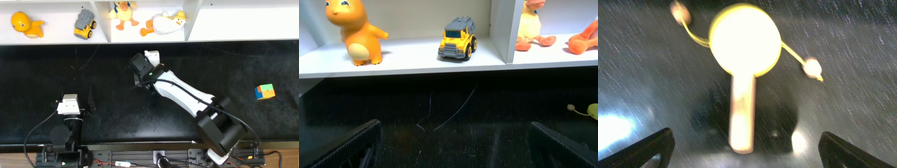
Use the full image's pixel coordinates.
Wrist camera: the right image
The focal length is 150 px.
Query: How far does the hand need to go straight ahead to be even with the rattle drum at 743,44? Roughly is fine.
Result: 4 centimetres
